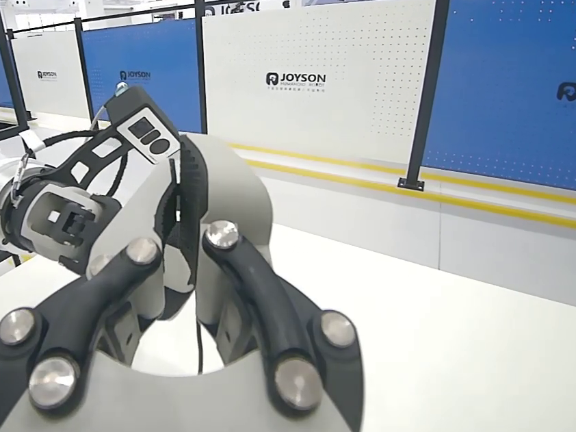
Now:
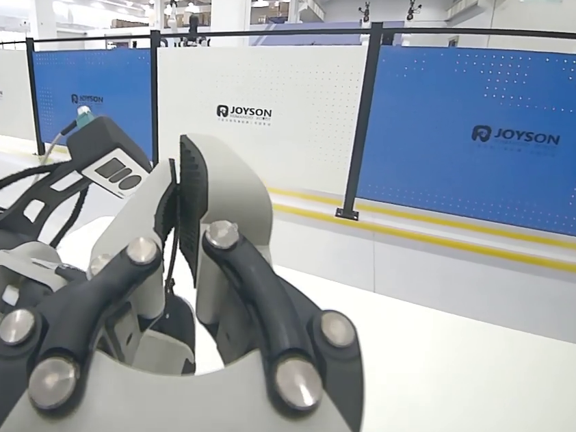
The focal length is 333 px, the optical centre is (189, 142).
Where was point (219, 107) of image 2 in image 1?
[269, 75]
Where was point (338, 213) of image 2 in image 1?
[401, 183]
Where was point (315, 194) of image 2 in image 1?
[375, 164]
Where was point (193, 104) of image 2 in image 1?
[241, 74]
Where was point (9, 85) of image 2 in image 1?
[61, 66]
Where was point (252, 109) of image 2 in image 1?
[304, 75]
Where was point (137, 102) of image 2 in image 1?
[185, 74]
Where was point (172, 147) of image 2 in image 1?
[221, 118]
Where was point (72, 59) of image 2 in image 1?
[120, 35]
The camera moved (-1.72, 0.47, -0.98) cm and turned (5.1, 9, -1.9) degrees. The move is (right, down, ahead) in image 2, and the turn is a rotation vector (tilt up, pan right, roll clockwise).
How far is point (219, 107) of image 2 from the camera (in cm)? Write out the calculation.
In image 1: (269, 75)
Lens distortion: small
With the camera's turn undone = (269, 75) rotated by (-5.1, -9, 1.9) degrees = (216, 108)
Shift in x = 216 - 219 = -3 px, too small to triangulate
Depth by eye ≈ 210.0 cm
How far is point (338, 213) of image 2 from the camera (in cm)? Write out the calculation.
In image 1: (401, 183)
Lens distortion: small
With the camera's turn undone = (401, 183) rotated by (-5.1, -9, 1.9) degrees = (334, 215)
Shift in x = 334 - 338 = -4 px, too small to triangulate
Depth by eye ≈ 189.9 cm
